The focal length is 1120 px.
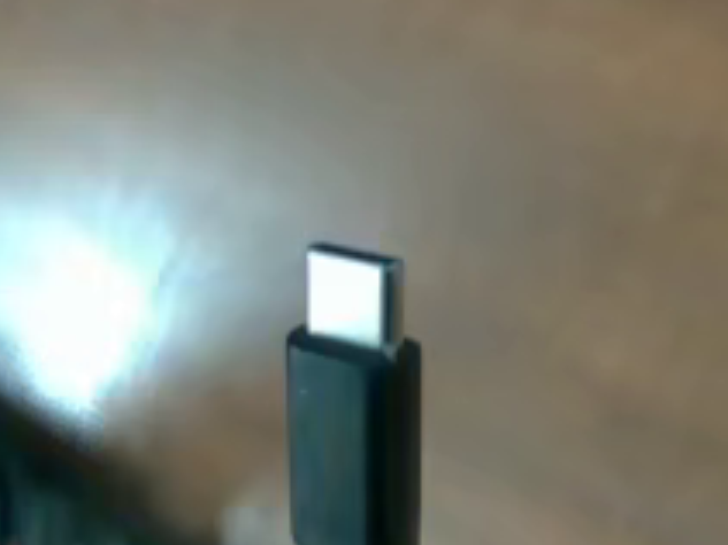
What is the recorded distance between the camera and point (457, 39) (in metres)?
0.407

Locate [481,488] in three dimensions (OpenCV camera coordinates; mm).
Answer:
(42, 77, 404)

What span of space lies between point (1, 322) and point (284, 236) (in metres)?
0.171

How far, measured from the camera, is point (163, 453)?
0.484m

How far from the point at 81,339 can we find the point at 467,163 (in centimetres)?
20.8

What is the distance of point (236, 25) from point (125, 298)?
0.129 m

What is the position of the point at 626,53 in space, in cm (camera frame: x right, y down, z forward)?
(8.8, -7.4, 37.3)

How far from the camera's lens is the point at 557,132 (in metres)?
0.387

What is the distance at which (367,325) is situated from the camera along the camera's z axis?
91 mm

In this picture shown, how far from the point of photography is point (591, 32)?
0.379 metres

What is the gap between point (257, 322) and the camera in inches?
17.98

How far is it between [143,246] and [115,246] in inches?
0.65

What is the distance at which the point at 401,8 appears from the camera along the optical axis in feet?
1.373

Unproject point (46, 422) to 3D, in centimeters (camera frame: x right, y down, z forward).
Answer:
(-14.7, 6.9, 52.2)

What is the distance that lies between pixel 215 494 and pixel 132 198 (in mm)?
133

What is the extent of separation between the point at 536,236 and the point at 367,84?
0.091m

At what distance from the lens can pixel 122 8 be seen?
1.622 ft

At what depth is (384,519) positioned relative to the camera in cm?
9.4
